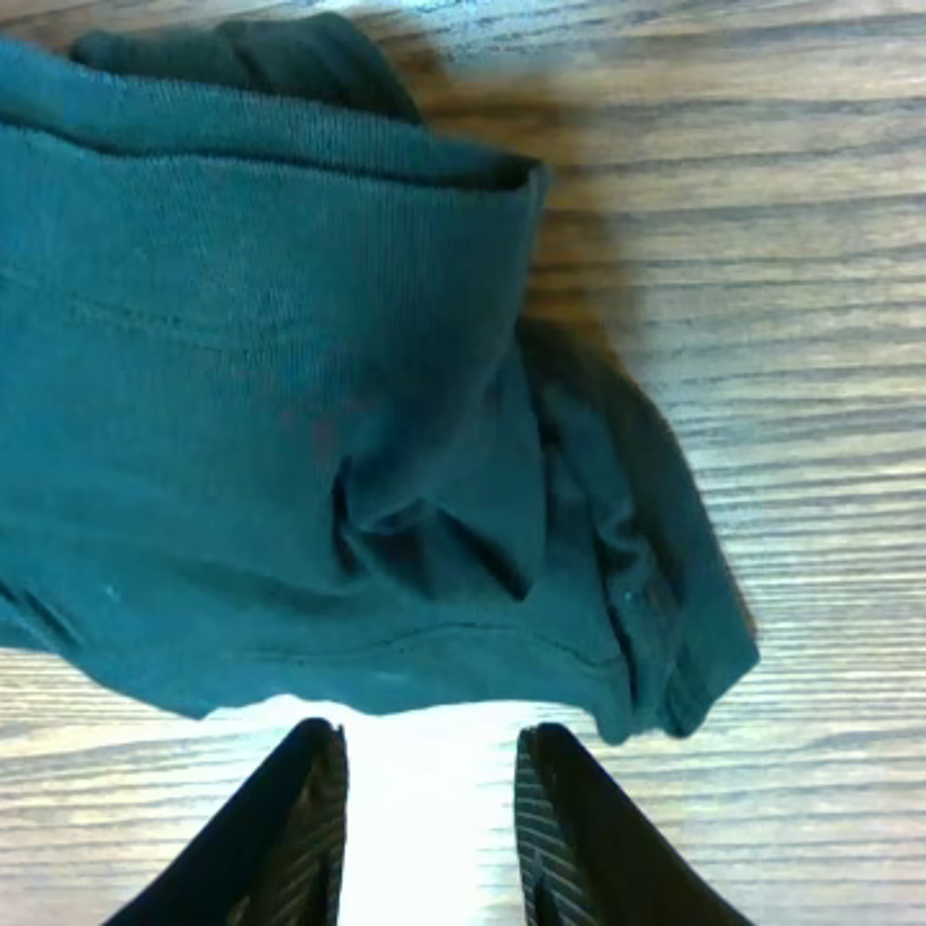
offset to the cloth at column 145, row 255, gripper frame = left by 1.9 in, up by 1.7 in, forward by 2.7 in
